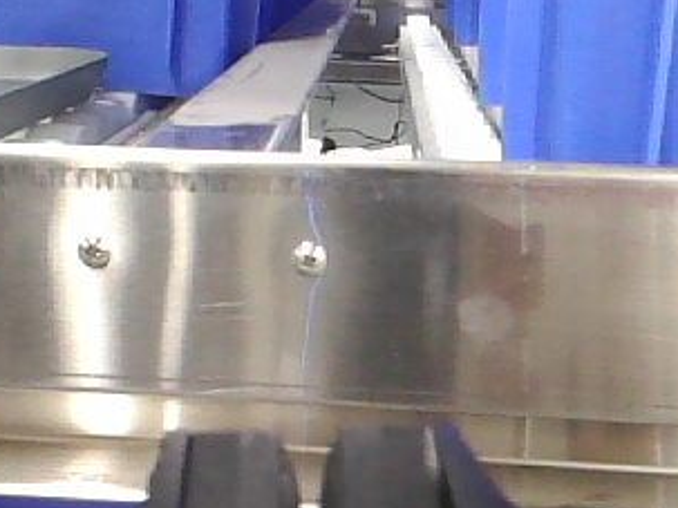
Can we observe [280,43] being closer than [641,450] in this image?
No

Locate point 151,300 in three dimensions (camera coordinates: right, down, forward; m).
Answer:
(-0.049, 0.012, 0.289)

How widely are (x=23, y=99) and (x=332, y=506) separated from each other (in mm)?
363

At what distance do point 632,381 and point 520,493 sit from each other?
0.134ft

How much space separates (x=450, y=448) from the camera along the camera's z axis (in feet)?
0.347

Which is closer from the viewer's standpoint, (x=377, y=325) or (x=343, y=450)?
(x=343, y=450)

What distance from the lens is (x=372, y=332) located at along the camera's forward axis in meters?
0.285

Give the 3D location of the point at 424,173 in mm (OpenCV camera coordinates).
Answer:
(21, -20, 269)

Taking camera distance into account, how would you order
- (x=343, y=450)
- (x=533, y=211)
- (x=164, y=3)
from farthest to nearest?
(x=164, y=3) > (x=533, y=211) > (x=343, y=450)

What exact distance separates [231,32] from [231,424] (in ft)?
1.004

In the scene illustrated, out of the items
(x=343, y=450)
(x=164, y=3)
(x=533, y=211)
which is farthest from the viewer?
(x=164, y=3)

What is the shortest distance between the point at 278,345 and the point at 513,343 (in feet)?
0.198

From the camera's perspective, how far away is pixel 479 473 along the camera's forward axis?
0.102 metres

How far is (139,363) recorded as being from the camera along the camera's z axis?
29.3cm

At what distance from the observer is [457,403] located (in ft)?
0.939

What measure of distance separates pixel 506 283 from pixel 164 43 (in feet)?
1.028

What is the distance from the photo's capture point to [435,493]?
0.323 ft

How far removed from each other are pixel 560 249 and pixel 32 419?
14.7 centimetres

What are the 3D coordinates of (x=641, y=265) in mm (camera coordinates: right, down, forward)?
(75, 3, 280)

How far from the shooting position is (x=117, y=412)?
296mm

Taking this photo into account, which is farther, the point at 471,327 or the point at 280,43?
the point at 280,43

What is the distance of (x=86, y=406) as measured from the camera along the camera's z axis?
0.971 ft

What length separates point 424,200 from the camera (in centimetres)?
27.4
